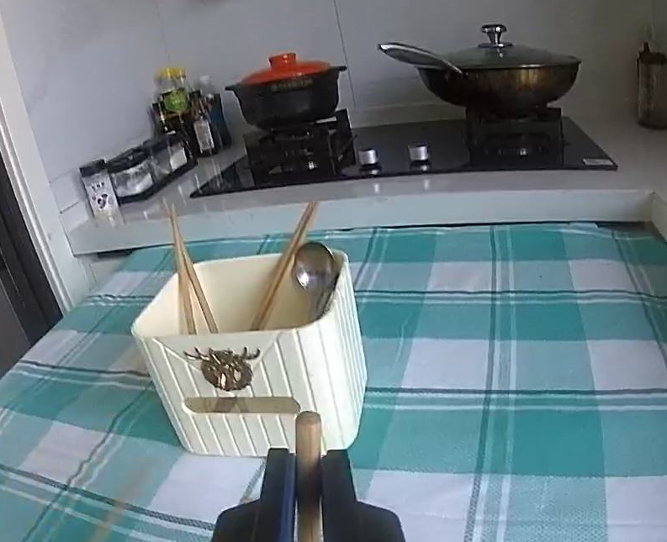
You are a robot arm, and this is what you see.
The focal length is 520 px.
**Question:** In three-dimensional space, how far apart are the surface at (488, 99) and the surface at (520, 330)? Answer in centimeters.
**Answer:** about 49.7 cm

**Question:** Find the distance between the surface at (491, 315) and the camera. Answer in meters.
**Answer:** about 0.537 m

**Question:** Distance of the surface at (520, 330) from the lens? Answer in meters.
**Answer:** about 0.505 m

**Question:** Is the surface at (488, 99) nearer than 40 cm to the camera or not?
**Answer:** no

